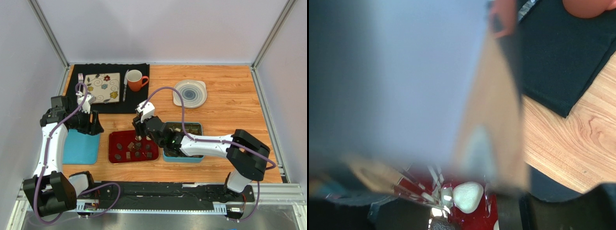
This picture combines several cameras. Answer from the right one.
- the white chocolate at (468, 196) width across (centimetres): 3.0
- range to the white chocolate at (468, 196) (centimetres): 25.9
